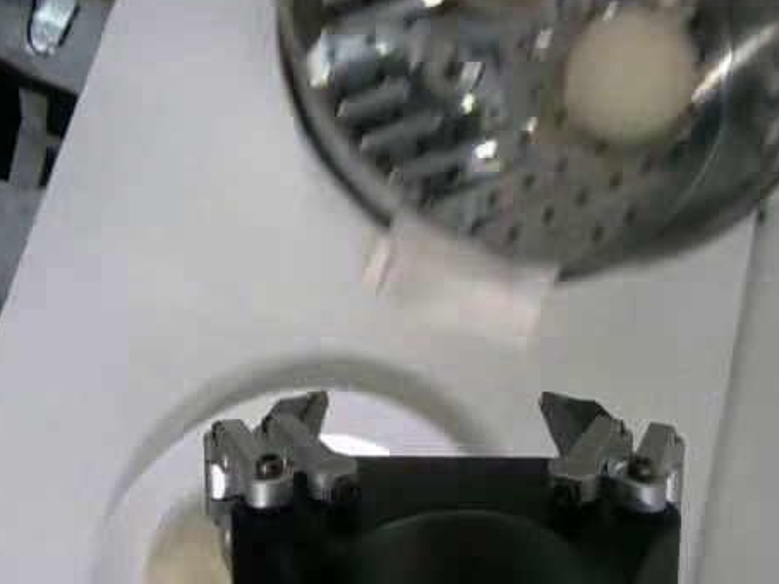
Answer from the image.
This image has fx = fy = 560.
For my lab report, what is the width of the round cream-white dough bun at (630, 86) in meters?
0.073
